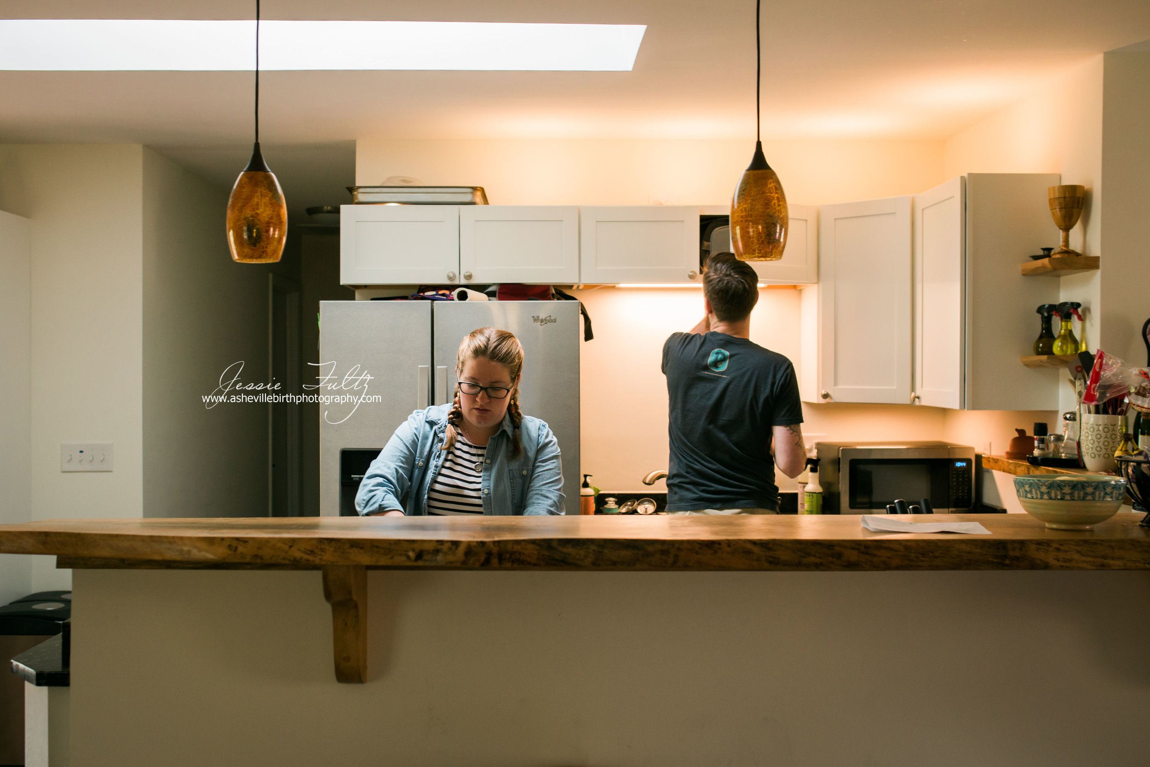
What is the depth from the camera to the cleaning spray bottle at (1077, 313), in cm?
254.3
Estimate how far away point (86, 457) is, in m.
3.328
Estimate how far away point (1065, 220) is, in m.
2.504
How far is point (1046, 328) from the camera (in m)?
2.631
